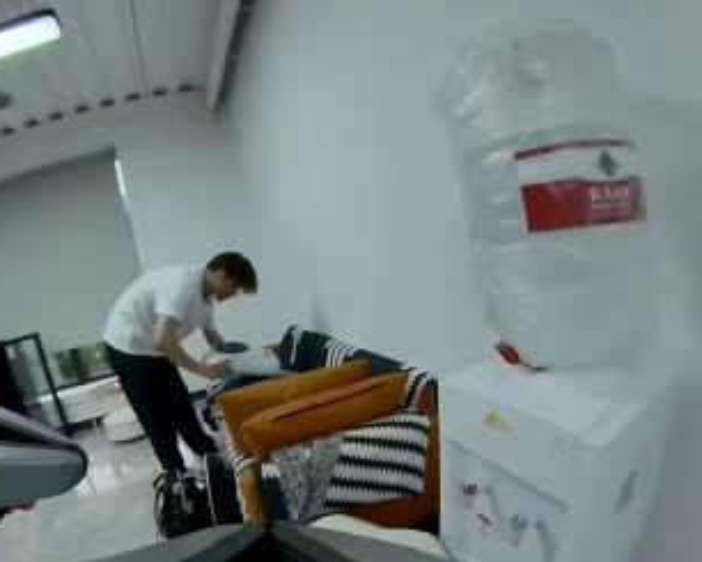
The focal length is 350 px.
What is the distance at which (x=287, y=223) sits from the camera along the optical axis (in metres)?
2.084

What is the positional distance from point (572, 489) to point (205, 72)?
3.466 meters

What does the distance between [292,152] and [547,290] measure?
1650 millimetres

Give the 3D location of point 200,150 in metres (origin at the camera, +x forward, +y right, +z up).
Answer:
(2.907, -1.293, 1.227)

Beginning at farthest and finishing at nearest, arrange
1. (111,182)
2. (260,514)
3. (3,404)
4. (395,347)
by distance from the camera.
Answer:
(111,182)
(3,404)
(395,347)
(260,514)

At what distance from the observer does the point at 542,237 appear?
0.422 meters

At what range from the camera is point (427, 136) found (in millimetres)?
959

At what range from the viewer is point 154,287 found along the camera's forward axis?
4.514 feet

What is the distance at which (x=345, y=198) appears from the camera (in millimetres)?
1441

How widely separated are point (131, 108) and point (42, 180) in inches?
41.20

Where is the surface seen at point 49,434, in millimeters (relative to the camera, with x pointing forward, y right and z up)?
(137, -171, -83)

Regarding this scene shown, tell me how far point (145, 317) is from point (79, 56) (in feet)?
6.771

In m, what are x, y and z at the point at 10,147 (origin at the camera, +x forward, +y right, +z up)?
(2.136, -2.870, 1.368)

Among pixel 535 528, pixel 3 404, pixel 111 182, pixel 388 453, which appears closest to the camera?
pixel 535 528

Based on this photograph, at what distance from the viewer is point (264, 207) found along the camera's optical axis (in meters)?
2.471

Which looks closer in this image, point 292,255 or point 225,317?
point 292,255

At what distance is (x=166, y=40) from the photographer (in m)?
2.090

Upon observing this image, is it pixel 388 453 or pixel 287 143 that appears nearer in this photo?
pixel 388 453

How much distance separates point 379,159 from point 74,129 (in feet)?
9.587

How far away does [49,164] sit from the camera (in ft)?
7.616

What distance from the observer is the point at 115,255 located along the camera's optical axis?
2657mm

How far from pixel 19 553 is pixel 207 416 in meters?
1.231
